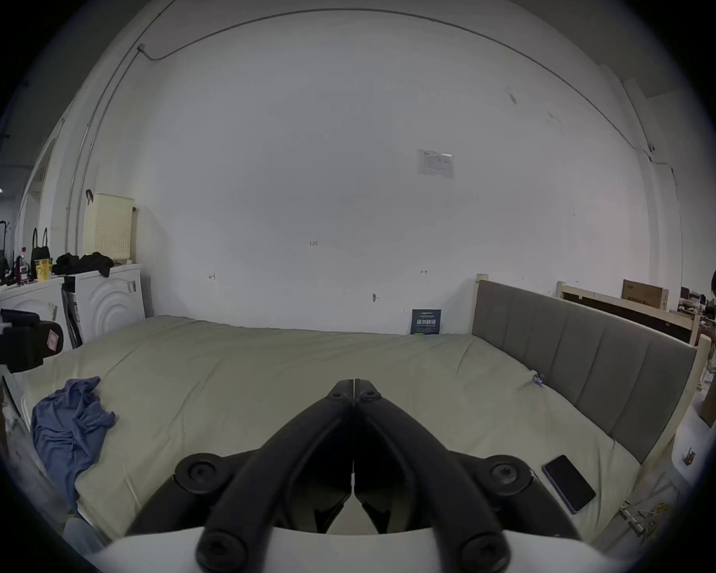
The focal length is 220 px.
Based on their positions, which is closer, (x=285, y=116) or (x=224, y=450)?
(x=224, y=450)

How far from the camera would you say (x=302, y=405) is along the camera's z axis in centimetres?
53.1

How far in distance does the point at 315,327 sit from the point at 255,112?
55.59 inches

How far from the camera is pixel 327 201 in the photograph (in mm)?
1126

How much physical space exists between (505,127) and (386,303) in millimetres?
1507

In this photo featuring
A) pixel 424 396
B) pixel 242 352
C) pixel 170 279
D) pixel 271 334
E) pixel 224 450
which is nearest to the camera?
pixel 224 450

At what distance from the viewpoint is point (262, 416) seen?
465 millimetres

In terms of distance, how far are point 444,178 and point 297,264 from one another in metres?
0.977

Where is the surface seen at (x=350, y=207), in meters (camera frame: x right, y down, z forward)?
(-0.040, -0.424, 1.135)

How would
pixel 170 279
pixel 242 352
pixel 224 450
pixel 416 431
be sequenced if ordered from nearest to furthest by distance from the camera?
pixel 416 431
pixel 224 450
pixel 242 352
pixel 170 279

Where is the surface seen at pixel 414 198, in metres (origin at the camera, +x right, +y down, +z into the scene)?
(0.314, -0.490, 1.136)

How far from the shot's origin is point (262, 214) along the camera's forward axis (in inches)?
44.18

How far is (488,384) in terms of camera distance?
602 mm

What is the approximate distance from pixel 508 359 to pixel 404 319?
0.624m

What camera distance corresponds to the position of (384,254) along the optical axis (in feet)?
3.863

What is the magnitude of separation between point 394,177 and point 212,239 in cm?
112.9

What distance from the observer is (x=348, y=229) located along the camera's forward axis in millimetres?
1152

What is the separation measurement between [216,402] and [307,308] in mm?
764

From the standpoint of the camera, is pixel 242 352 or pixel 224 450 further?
pixel 242 352

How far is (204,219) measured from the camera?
1.109 meters

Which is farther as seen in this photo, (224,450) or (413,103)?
(413,103)

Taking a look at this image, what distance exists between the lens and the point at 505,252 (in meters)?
1.193

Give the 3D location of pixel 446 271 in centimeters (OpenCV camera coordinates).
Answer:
(50.9, -8.4, 120.0)
